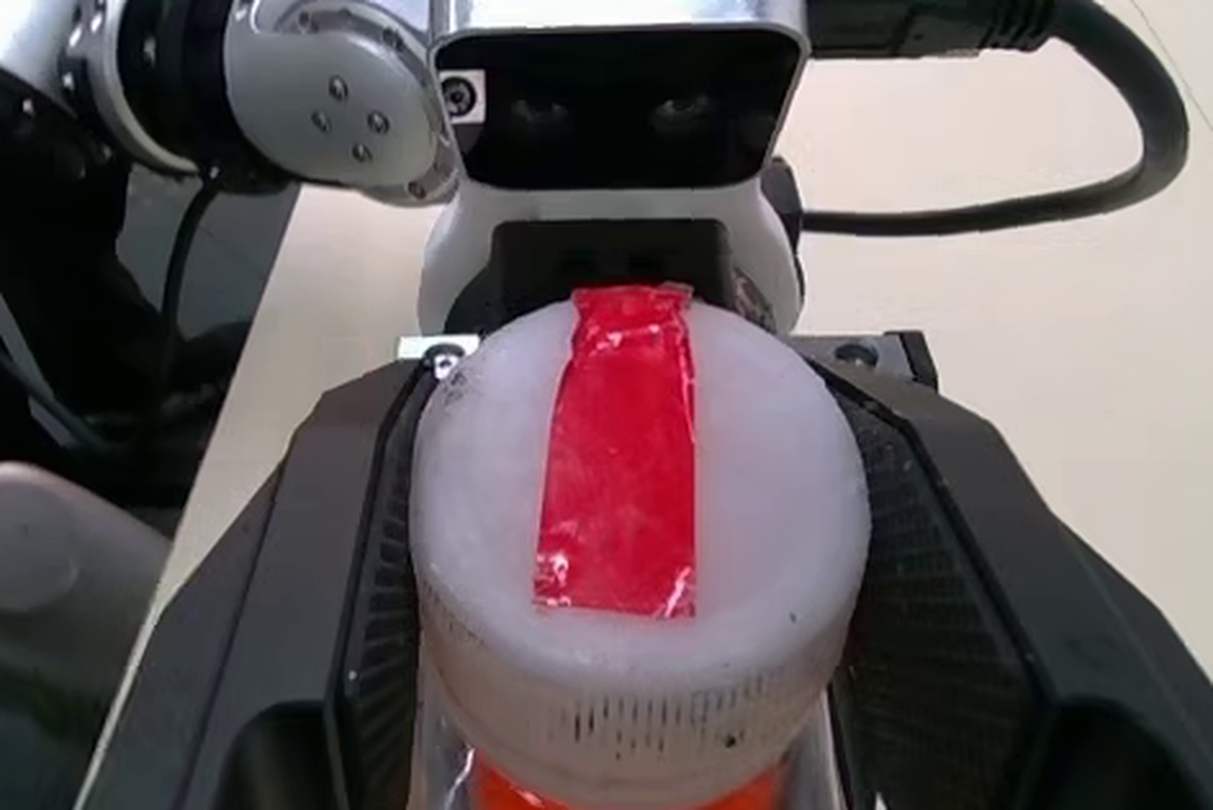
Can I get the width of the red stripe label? 0.01m
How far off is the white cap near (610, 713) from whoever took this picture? 0.07m
